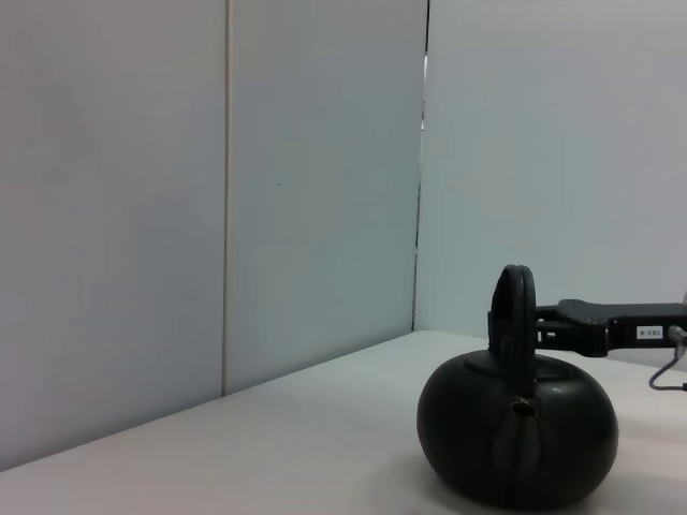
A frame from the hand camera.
<question>Estimate the distance between the camera and the surface at (x=262, y=439).
(A) 1368 mm
(B) 862 mm
(C) 543 mm</question>
<answer>C</answer>
<question>Who's farther from the camera here, the teapot located at (x=515, y=430) or the surface at (x=58, y=468)?
(A) the surface at (x=58, y=468)
(B) the teapot located at (x=515, y=430)</question>
<answer>A</answer>
<question>Say whether the surface at (x=517, y=446) is located less than 300 mm from the camera that shot this.
(A) Yes
(B) No</question>
<answer>B</answer>
<question>Check whether the surface at (x=448, y=450) lies at a greater depth than the surface at (x=589, y=153).
(A) Yes
(B) No</question>
<answer>B</answer>
<question>Does the surface at (x=636, y=333) or the surface at (x=490, y=77) sit farther from the camera?
(A) the surface at (x=636, y=333)
(B) the surface at (x=490, y=77)</question>
<answer>B</answer>
<question>Kindly provide the distance between the teapot located at (x=515, y=430) and the surface at (x=58, y=468).
(A) 326 mm
(B) 178 mm</question>
<answer>A</answer>
<question>Could you work out the distance between the surface at (x=448, y=450) and the surface at (x=589, y=153)?
(A) 528 mm
(B) 1098 mm</question>
<answer>A</answer>
